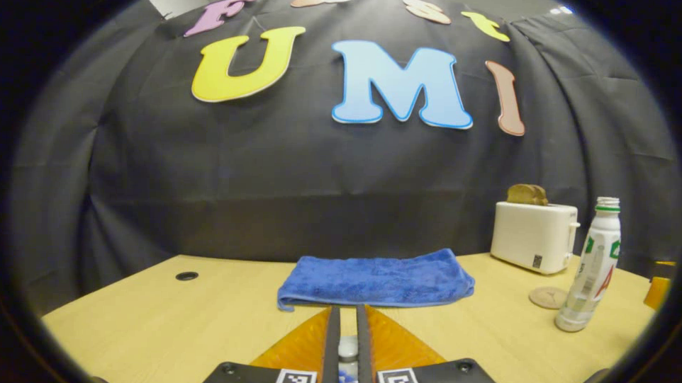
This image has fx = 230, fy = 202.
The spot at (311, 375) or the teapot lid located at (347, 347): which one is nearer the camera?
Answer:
the spot at (311, 375)
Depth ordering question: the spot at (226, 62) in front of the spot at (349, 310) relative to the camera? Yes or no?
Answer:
no
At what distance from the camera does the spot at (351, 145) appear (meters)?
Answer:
0.545 m
